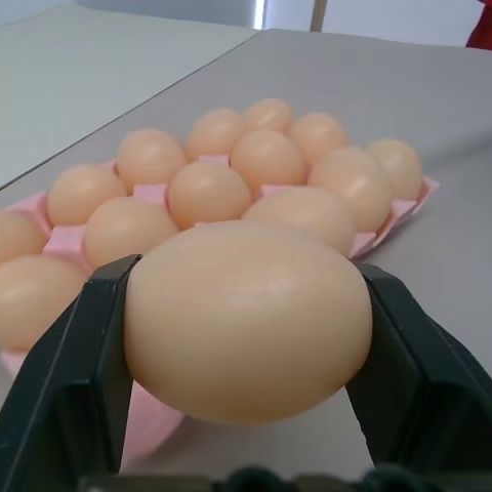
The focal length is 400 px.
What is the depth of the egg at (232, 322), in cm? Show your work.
True size ≈ 4.7 cm
Endpoints: (125, 322), (371, 322)
Size in pixels = 371 - 125 = 246 px
Depth = focal length * true size / size in pixels = 400 * 4.7 / 246 = 7.6 cm
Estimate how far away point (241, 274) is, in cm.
7.4
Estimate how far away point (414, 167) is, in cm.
21.4
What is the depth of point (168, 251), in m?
0.083
